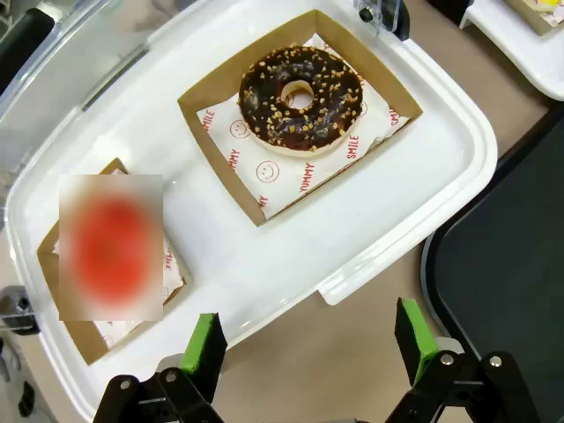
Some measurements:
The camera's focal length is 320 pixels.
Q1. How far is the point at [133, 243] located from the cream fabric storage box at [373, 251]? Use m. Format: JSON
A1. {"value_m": null}

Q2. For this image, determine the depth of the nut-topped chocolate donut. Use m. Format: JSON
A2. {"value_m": 0.234}

